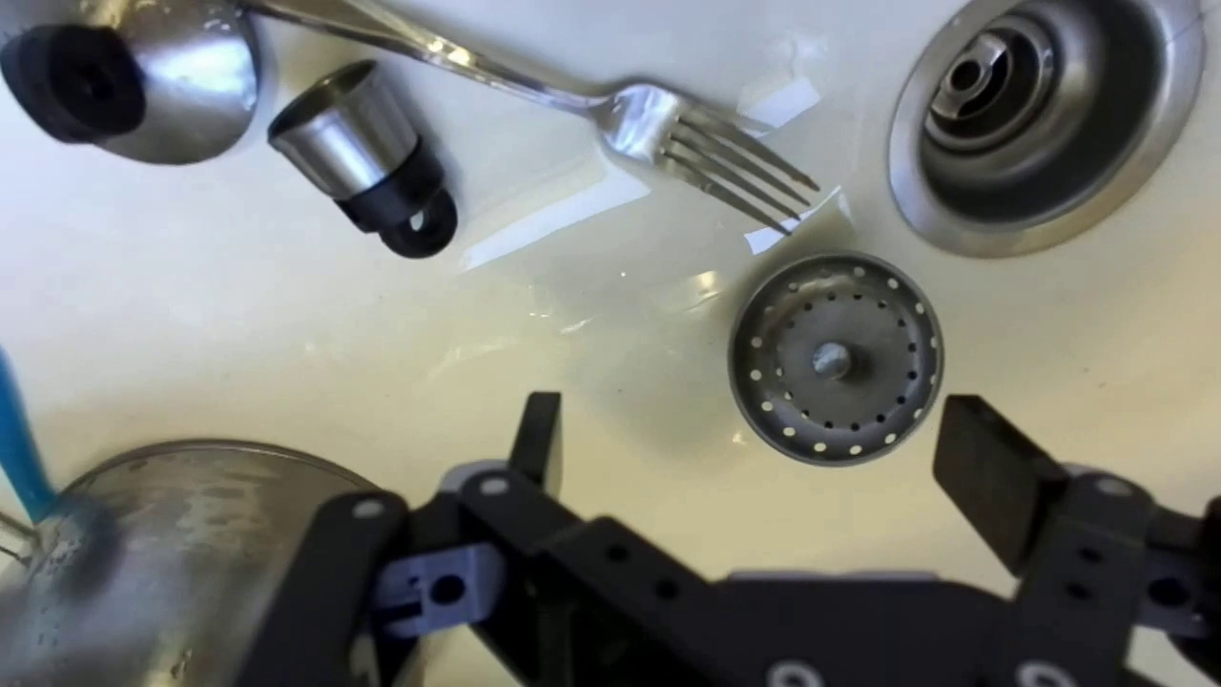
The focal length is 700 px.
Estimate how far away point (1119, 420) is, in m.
0.332
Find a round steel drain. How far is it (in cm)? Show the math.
Pixel: (1079, 152)
Edge pixels: (890, 129), (1182, 129)
Size in the image = 1182 − 890 = 292 px
True size ≈ 11.2 cm
Depth = focal length × true size / size in the image = 700 × 11.2 / 292 = 26.8 cm
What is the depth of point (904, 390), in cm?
25.2
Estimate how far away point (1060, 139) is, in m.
0.267
